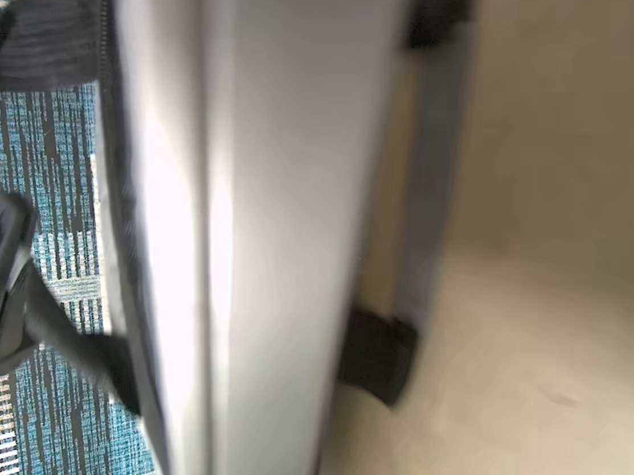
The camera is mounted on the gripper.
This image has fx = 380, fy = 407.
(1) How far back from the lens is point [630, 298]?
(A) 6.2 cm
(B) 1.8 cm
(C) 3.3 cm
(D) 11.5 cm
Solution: D
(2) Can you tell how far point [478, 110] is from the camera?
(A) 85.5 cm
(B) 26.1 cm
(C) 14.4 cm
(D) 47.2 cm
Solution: C
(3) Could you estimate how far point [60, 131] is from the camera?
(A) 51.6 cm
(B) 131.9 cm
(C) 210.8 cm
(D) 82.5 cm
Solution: A
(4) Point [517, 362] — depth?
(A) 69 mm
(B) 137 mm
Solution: B
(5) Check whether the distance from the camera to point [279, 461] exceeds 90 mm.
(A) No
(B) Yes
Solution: A
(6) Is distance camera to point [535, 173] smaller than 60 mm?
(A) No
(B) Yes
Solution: A
